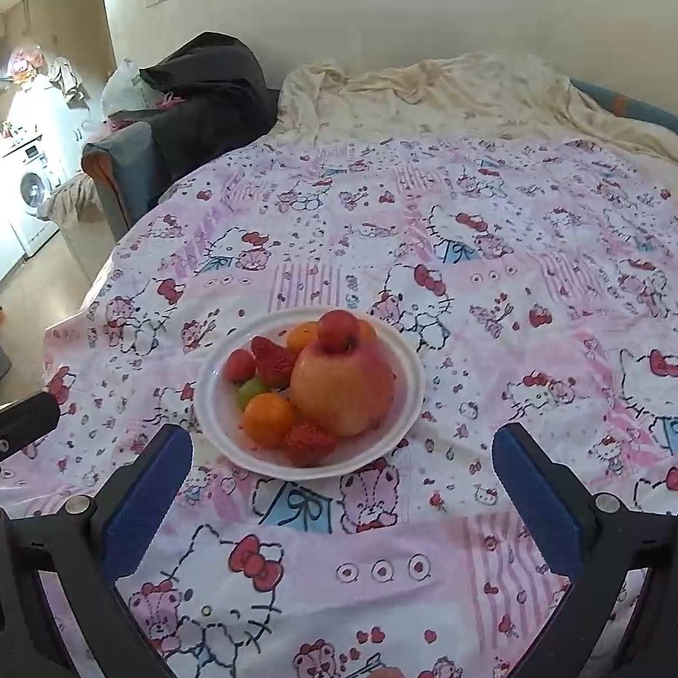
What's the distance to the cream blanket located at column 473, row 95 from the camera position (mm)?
1168 mm.
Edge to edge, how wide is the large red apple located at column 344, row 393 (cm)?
8.1 cm.
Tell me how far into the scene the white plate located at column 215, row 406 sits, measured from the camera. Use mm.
302 mm.
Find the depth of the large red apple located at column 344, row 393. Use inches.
10.1 in.
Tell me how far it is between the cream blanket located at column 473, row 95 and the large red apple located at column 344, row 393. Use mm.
1410 mm.
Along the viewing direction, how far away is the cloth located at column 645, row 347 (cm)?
28.4 cm.
